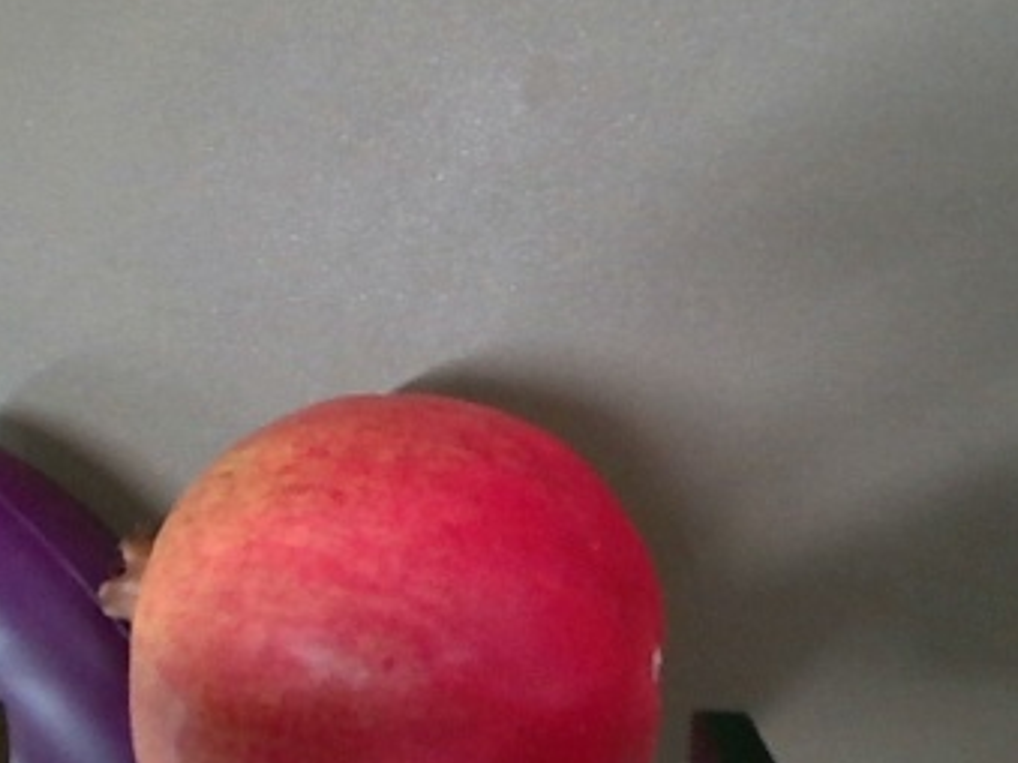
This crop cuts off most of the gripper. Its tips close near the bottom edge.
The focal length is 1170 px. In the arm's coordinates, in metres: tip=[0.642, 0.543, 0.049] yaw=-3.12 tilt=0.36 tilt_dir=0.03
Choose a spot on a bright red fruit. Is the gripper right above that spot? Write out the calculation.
Bright red fruit: pixel (400, 638)
Spot straight below the gripper: (360, 734)
Offset right in the image ≈ 0.012 m
Offset up in the image ≈ 0.022 m
Image right, in the arm's axes = (cos(yaw), sin(yaw)) = (cos(-3.12), sin(-3.12)) = (-1.000, -0.022)
Image up, in the arm's axes = (-sin(yaw), cos(yaw)) = (0.022, -1.000)
Move = offset right × image right + offset up × image up = 0.012 × (-1.000, -0.022) + 0.022 × (0.022, -1.000) = (-0.012, -0.022) m
Target = tip + move = (0.642, 0.543) + (-0.012, -0.022) = (0.630, 0.521) m
Distance to move = √((-0.012)² + (-0.022)²) = 0.025 m
Lined up (within 0.02 m)? 0.025 ≥ 0.02, so no
